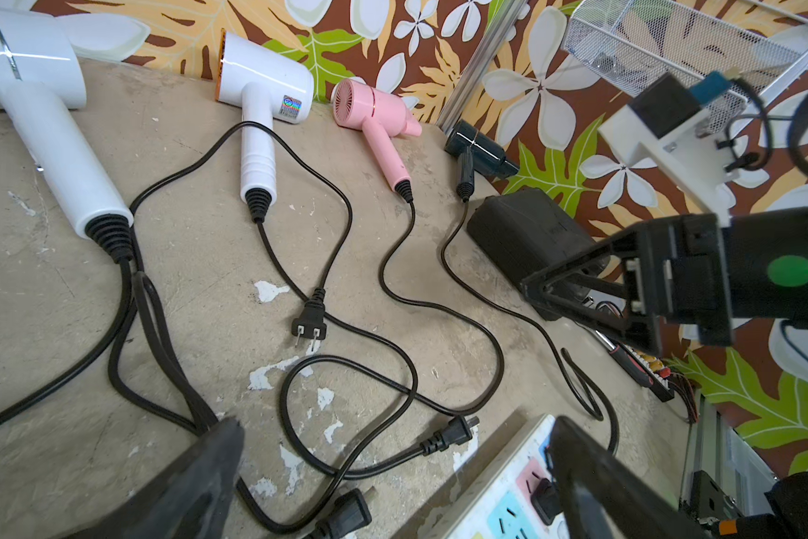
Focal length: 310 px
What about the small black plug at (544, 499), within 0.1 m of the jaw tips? no
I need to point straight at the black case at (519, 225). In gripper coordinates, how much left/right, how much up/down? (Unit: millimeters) right 174 mm, down 76 mm
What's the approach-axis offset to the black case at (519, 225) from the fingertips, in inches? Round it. 14 in
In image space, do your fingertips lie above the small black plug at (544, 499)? yes
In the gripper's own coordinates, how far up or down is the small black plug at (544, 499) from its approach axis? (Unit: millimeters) down 167 mm
